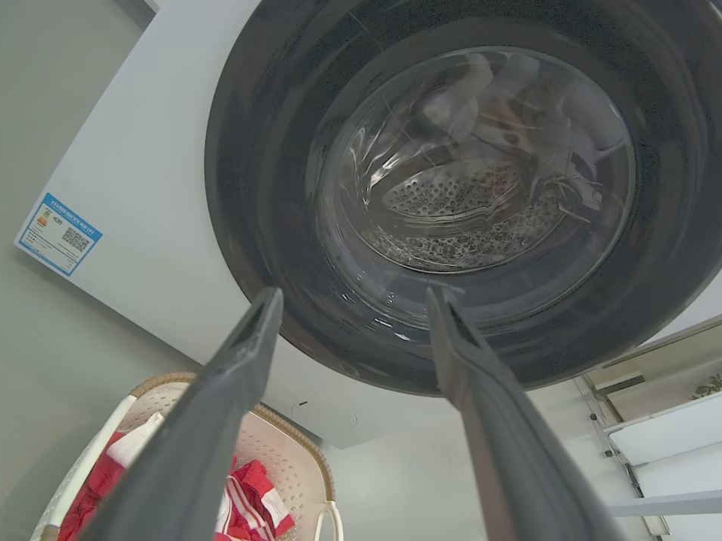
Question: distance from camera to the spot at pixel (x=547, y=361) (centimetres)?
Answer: approx. 44.6 cm

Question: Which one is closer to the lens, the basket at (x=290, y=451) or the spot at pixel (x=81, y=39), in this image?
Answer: the basket at (x=290, y=451)

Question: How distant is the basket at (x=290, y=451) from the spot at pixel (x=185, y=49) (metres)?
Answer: approx. 0.458 m

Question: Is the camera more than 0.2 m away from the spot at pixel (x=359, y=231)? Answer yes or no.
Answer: yes

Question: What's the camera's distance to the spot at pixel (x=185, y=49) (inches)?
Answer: approx. 11.5 in

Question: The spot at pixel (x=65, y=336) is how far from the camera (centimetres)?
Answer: approx. 45.8 cm

